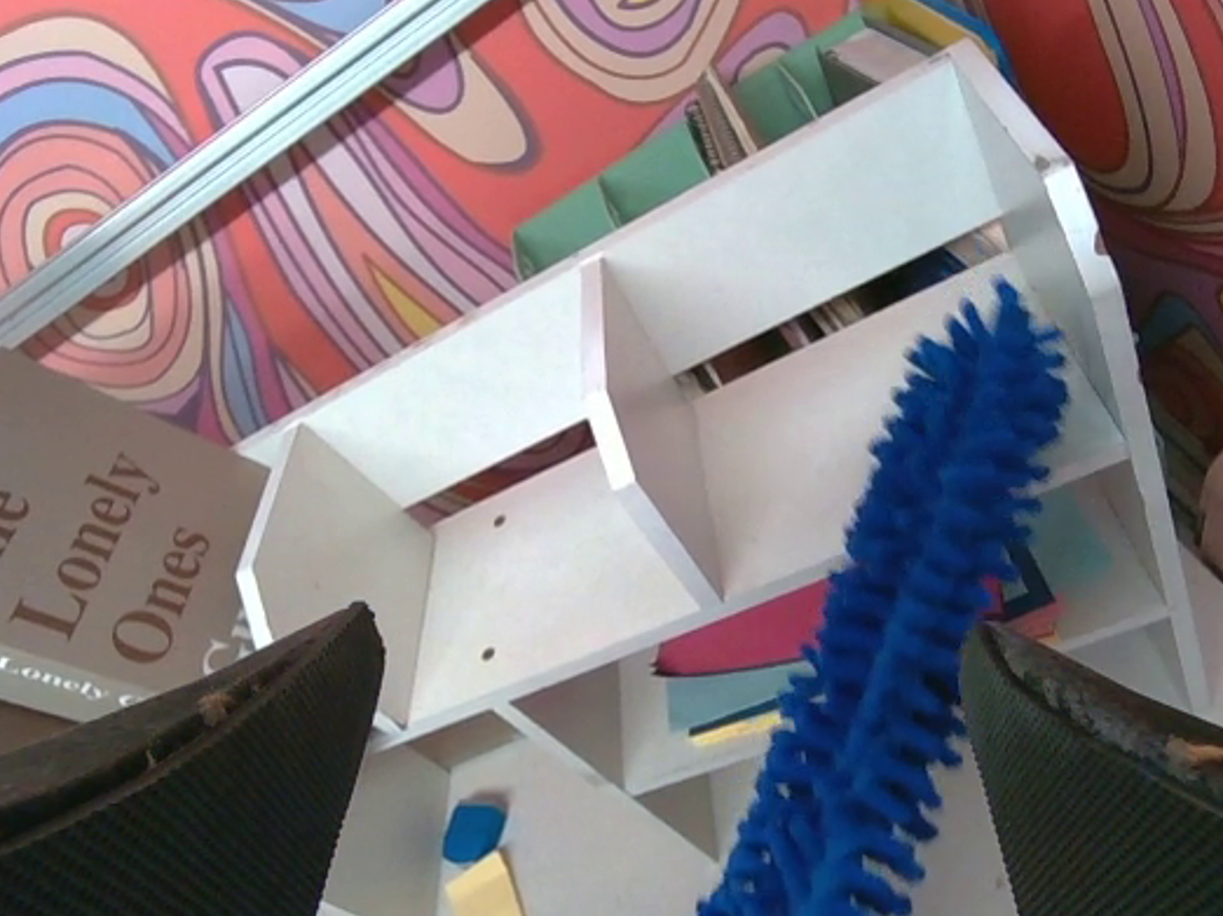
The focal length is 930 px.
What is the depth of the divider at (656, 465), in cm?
43.8
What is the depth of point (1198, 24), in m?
0.41
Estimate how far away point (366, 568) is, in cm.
50.3
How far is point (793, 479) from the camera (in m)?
0.45
